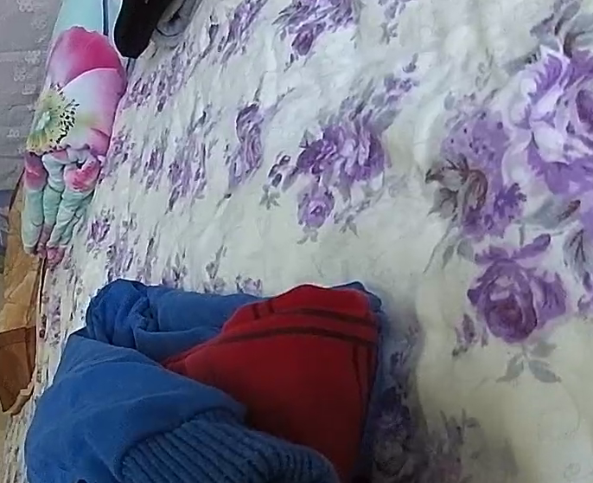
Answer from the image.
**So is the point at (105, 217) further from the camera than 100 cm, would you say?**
no

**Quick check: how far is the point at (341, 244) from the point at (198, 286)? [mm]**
Close to 101 mm.

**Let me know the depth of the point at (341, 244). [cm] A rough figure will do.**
The depth is 15 cm.

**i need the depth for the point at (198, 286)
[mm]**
230 mm from the camera.

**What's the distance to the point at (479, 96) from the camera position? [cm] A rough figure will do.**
The depth is 11 cm.

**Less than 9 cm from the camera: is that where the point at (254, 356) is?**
no

